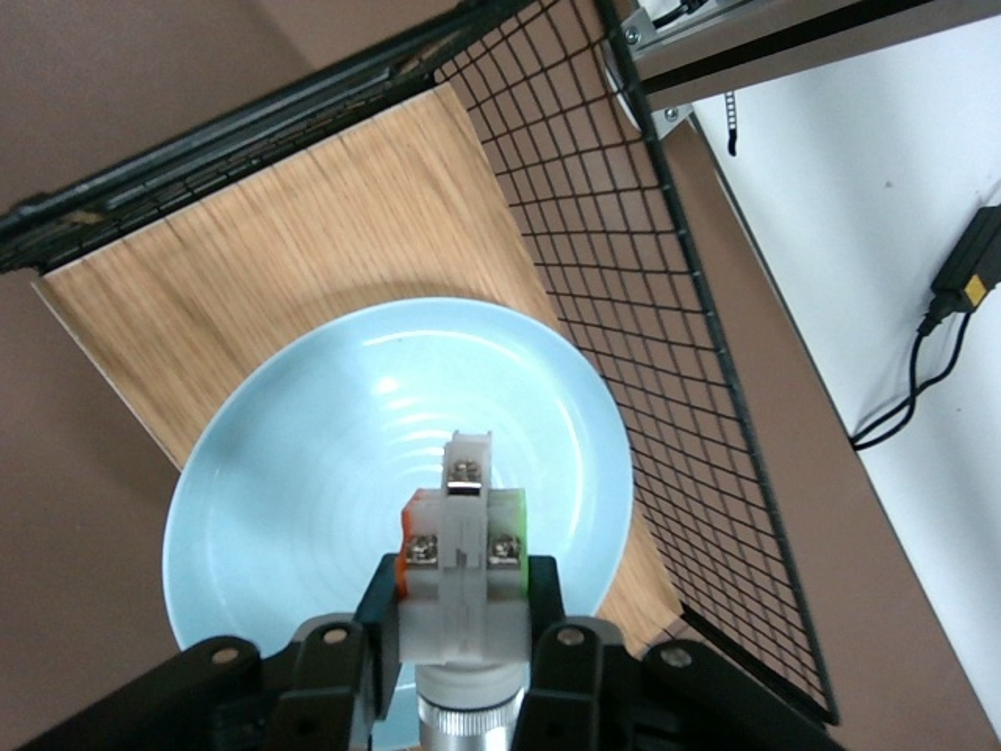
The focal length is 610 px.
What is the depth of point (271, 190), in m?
0.202
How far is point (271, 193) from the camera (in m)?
0.202
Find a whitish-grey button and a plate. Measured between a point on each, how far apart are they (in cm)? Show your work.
Whitish-grey button: pixel (463, 549), depth ≈ 14.0 cm
Plate: pixel (313, 468), depth ≈ 22.3 cm
Offset in the image plane ≈ 6.1 cm
Depth offset = 22.3 - 14.0 = 8.3 cm
Straight-line distance = sqrt(offset in the image plane^2 + depth offset^2) = sqrt(6.1^2 + 8.3^2) = 10.3 cm
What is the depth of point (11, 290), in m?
0.306
